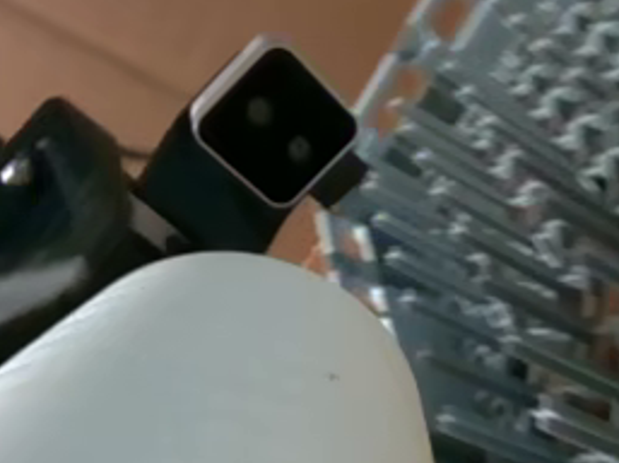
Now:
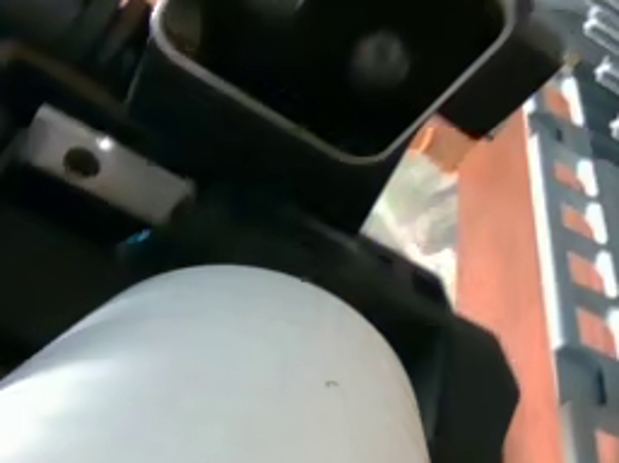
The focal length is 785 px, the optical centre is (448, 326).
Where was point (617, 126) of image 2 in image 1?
[392, 257]
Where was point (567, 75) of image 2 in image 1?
[357, 224]
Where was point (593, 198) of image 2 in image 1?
[384, 314]
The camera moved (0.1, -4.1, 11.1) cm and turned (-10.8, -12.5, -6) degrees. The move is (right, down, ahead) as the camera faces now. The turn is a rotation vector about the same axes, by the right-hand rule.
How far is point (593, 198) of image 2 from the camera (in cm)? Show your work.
In image 1: (384, 314)
Lens distortion: small
With the camera's turn undone = (384, 314) rotated by (10.8, 12.5, 6) degrees = (566, 165)
Shift in y = 165 - 198 = -33 px
Pixels from centre = 165 - 326 = -161 px
Depth = (focal length * move down - pixels from centre * move ahead) / shift = (785 * (-4.1) - (-161) * 11.1) / (-33) = (-3218.5 - (-1787.1)) / (-33) = -1431.4 / (-33) = 43.4 cm
